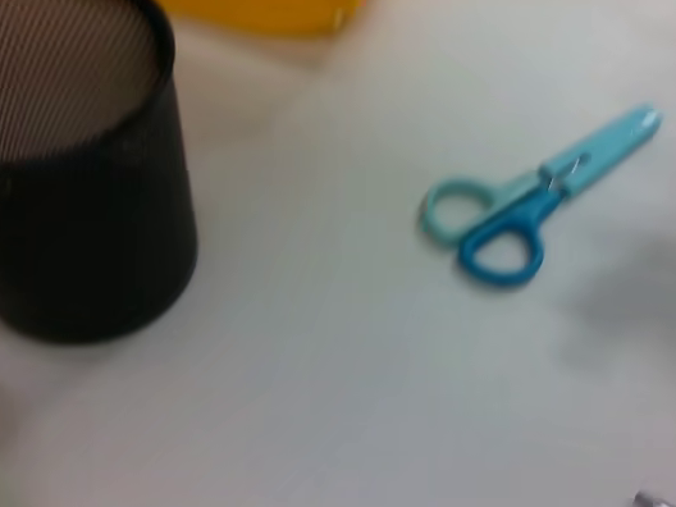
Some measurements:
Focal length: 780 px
Input: How far does point (392,315) lie from the point of view of this shot? No need to be exact.
Output: about 31 cm
Input: Point (621,5) — depth? No need to be exact.
Output: about 46 cm
Input: How far into the scene is point (64,160), counting from the camera? No need to be exact.
Output: about 22 cm
Input: How much more depth does point (494,26) have than point (186,325)? No need to be exact.
Output: about 14 cm
